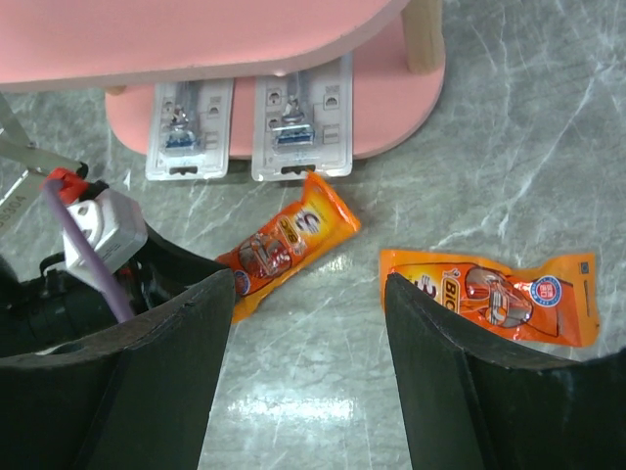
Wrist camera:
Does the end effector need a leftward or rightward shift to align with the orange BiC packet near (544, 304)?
right
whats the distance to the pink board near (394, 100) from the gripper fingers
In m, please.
0.266 m
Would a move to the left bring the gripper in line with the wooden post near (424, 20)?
no
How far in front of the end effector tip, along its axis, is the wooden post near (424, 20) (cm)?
22.0 cm
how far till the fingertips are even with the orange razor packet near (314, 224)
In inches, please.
6.0 in
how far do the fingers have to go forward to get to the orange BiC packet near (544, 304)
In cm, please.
7.0 cm
